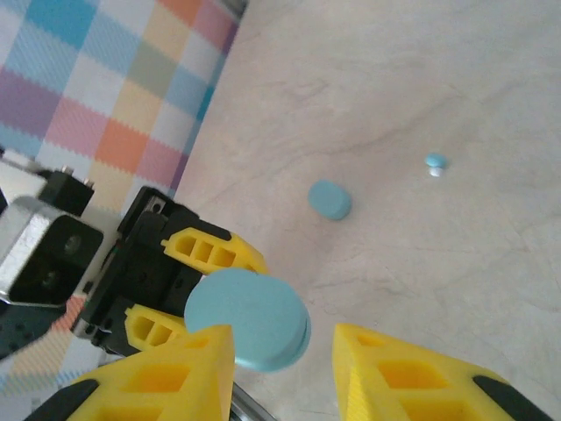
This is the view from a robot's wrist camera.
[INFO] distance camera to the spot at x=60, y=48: 604 millimetres
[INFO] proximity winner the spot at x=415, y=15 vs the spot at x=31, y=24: The spot at x=415, y=15
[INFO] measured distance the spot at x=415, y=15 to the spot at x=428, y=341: 417 millimetres
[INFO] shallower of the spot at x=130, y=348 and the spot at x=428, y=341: The spot at x=130, y=348
